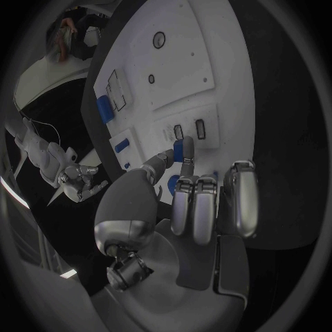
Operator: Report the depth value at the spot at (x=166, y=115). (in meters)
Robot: Along the camera's viewing axis, the spot at (x=166, y=115) is 0.149 meters out.
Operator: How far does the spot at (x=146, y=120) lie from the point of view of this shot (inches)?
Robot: The spot at (x=146, y=120) sits 6.9 inches from the camera.
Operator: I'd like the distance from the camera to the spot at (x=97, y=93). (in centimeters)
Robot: Relative to the camera, the spot at (x=97, y=93) sits at a depth of 22.4 centimeters.
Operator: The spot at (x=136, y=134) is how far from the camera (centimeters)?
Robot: The depth of the spot at (x=136, y=134) is 21.4 centimeters.
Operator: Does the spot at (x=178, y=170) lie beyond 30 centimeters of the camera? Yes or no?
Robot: No
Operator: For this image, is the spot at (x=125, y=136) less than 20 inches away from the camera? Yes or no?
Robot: Yes
